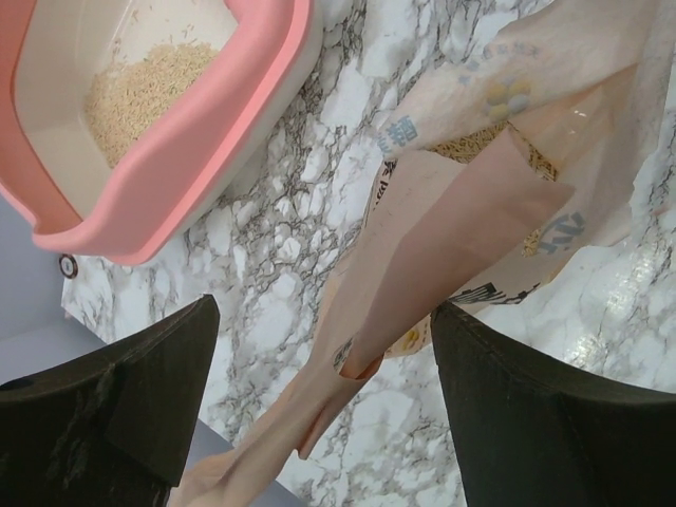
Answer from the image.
For the log: distance between the spot at [636, 321] and the litter at pixel [137, 90]? (in mm) Approx. 556 mm.
How far is the spot at [124, 145] from where the picture was taken? (in mm) Approx. 505 mm.
So how far away from us is the litter at pixel [137, 90] in this picture? (in mm) Approx. 483 mm.
